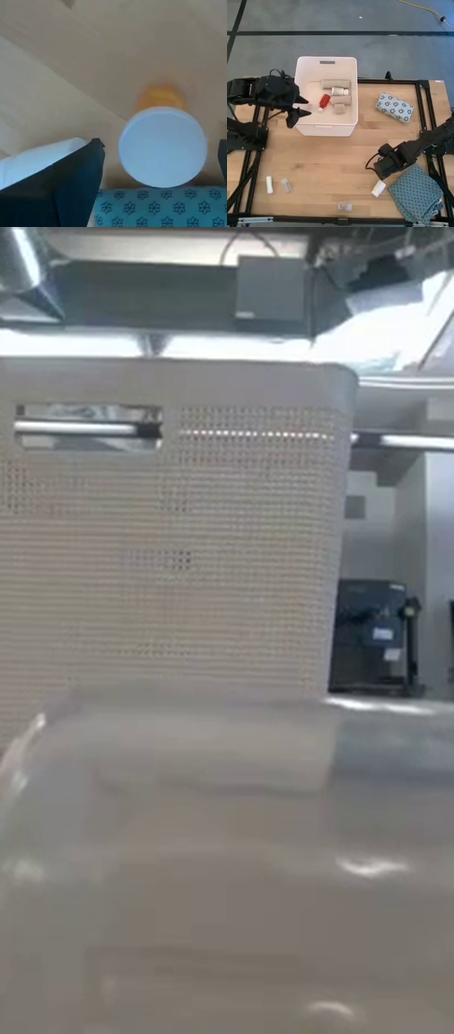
### Find how much deeper pixel (191, 189) is than the white cap at (162, 147) in this image.
A) 60 millimeters B) 112 millimeters
A)

### nearer the camera? pixel (200, 16) or pixel (96, 55)
A) pixel (96, 55) B) pixel (200, 16)
B)

### Tell me how far into the scene pixel (161, 75) sits, measured from the camera.
A) 149 millimeters B) 91 millimeters C) 245 millimeters D) 403 millimeters
A)

### Determine whether pixel (186, 216) is positioned at a distance of less than 190 millimeters from the camera.
A) No B) Yes
B)

### Checking: how far is pixel (62, 47) from my camera right now?
A) 451 millimeters B) 159 millimeters C) 268 millimeters
B)

### How far away from the viewer does pixel (133, 195) sit?
A) 20 millimeters B) 166 millimeters C) 81 millimeters D) 40 millimeters
B)

